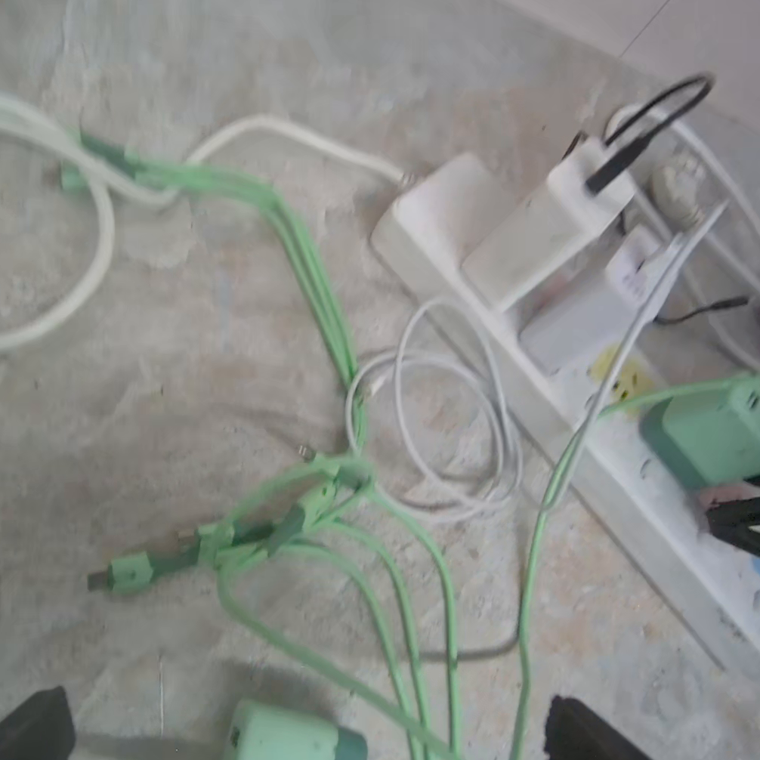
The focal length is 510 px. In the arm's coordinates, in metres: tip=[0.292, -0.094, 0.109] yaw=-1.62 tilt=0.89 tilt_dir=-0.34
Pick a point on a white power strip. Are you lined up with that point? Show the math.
White power strip: at (747, 608)
Where the gripper would land, going straight down: (203, 679)
Error right in the image ≈ 0.265 m
Error up in the image ≈ 0.025 m
Image right, in the arm's axes = (cos(yaw), sin(yaw)) = (cos(-1.62), sin(-1.62)) = (-0.049, -0.999)
Image up, in the arm's axes = (-sin(yaw), cos(yaw)) = (0.999, -0.049)
Move = error right · image right + error up · image up = 0.265 · (-0.049, -0.999) + 0.025 · (0.999, -0.049) = (0.012, -0.266) m
Target = tip + move = (0.292, -0.094) + (0.012, -0.266) = (0.304, -0.360) m
Distance to move = √(0.012² + (-0.266)²) = 0.266 m
Lined up (within 0.02 m)? 0.266 ≥ 0.02, so no
